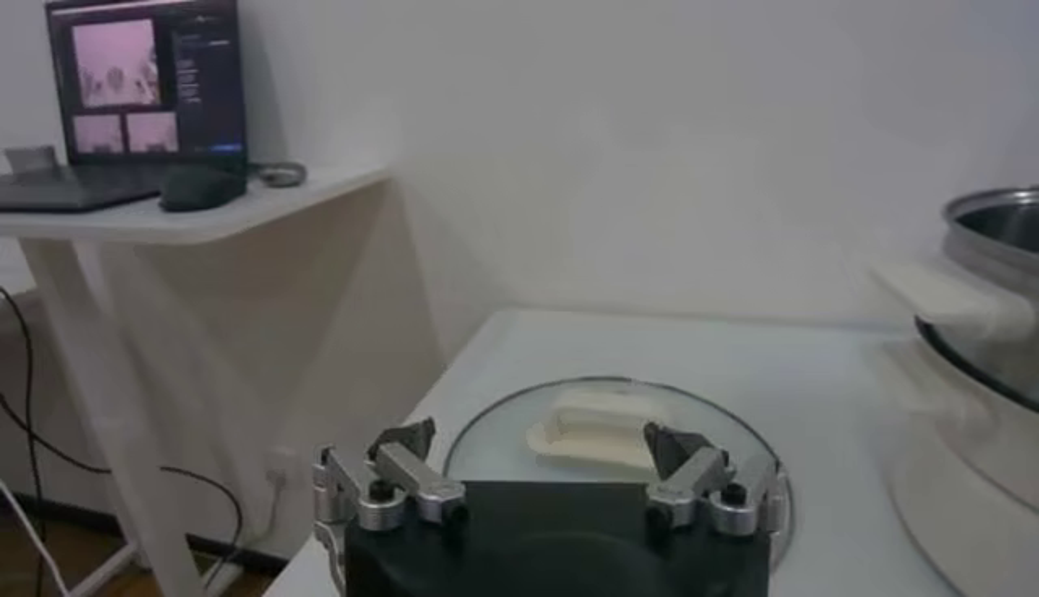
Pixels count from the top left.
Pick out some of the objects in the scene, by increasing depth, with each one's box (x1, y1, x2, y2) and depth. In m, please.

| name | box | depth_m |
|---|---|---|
| white cooking pot | [882, 342, 1039, 597] | 0.298 |
| glass pot lid | [443, 376, 795, 569] | 0.490 |
| black computer mouse | [159, 165, 247, 213] | 0.539 |
| black laptop | [0, 0, 247, 213] | 0.782 |
| white standing desk | [0, 165, 388, 597] | 0.887 |

